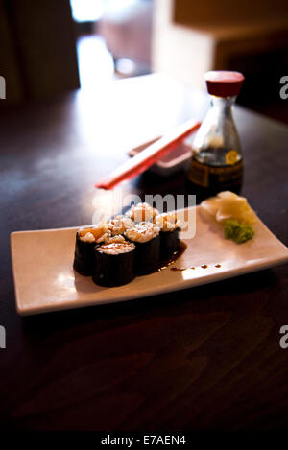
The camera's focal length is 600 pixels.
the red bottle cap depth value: 58.4 centimetres
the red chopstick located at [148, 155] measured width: 1.7 centimetres
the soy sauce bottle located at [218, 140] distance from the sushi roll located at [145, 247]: 17.0 centimetres
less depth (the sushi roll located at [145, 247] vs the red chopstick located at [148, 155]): the sushi roll
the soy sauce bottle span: 13.1 centimetres
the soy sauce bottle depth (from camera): 63.1 centimetres
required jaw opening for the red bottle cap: 3.5 centimetres
